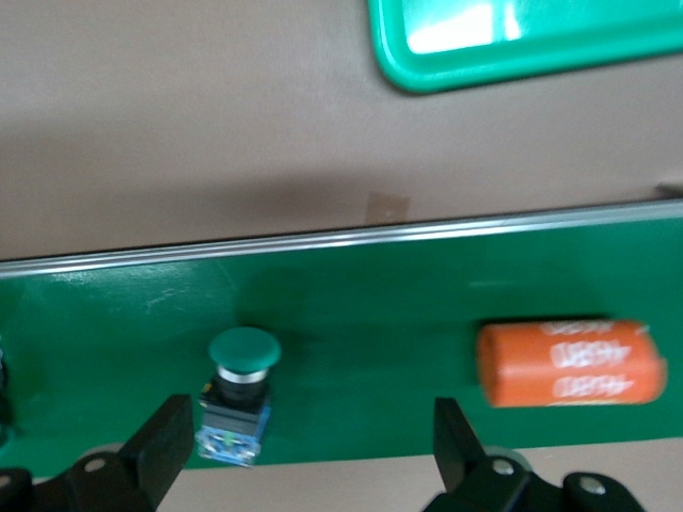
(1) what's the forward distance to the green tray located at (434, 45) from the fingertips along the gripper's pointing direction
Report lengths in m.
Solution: 0.110 m or so.
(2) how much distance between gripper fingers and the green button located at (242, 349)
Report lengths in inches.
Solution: Around 3.4 in, I'd say.
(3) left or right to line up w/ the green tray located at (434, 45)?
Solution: Hmm, right.
